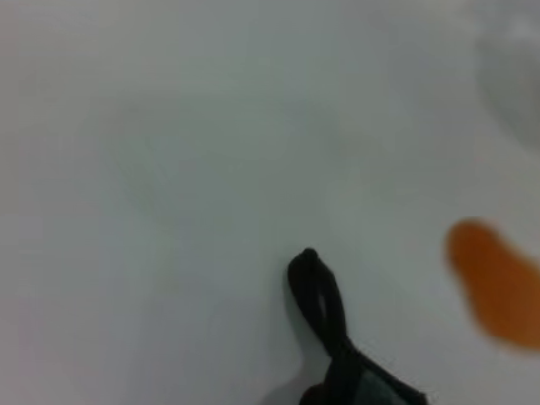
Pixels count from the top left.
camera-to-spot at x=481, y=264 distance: 292 mm
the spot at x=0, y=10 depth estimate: 321 mm
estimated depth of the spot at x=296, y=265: 274 mm
